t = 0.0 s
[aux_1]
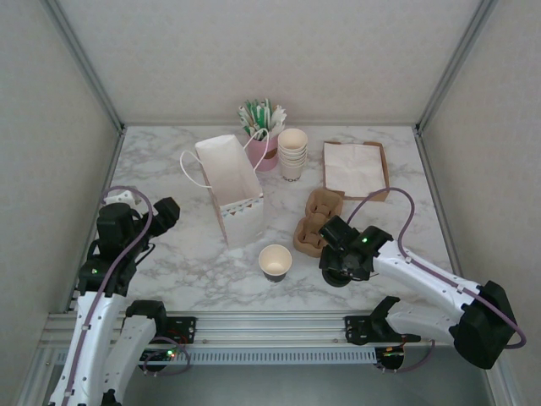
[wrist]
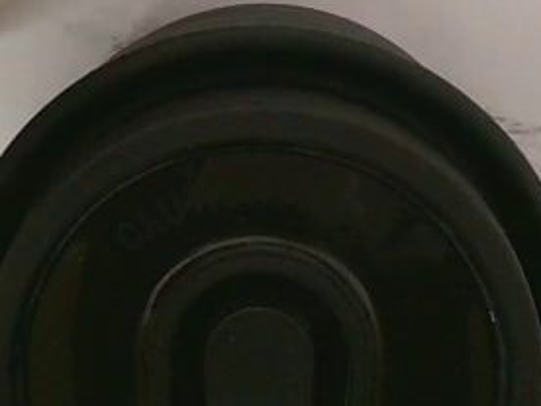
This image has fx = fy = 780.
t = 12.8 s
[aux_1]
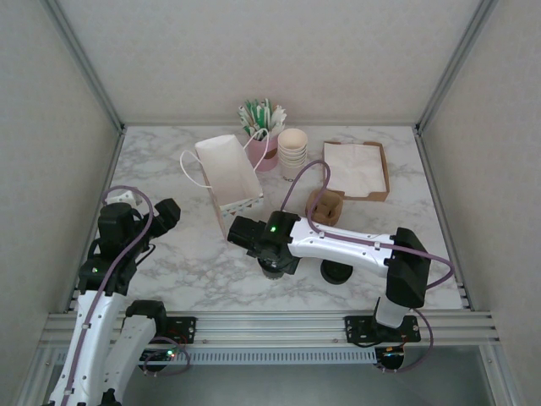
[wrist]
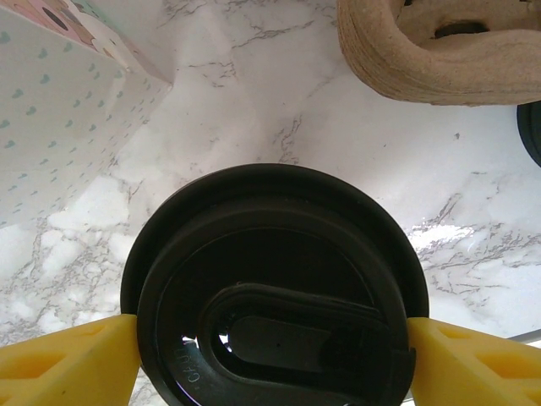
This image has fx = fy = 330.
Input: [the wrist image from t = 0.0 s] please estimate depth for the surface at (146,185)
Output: Roughly 9.3 centimetres from the viewpoint.
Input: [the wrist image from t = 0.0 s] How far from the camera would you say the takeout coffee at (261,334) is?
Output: It's roughly 9.5 centimetres from the lens.
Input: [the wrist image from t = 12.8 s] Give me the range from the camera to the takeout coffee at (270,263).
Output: It's roughly 8.6 centimetres from the lens.
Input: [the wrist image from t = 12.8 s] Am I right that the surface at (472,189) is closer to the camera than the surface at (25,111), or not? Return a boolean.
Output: false
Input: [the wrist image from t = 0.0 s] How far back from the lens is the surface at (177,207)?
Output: Roughly 9.3 centimetres.
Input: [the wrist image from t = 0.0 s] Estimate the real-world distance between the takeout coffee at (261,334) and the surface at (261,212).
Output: ~1.5 centimetres
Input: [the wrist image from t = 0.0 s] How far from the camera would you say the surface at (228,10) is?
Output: It's roughly 14.1 centimetres from the lens.
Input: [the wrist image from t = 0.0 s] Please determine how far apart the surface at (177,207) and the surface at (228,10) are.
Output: About 5.9 centimetres apart.
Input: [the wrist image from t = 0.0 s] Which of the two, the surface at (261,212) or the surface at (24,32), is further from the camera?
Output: The surface at (24,32) lies farther out.
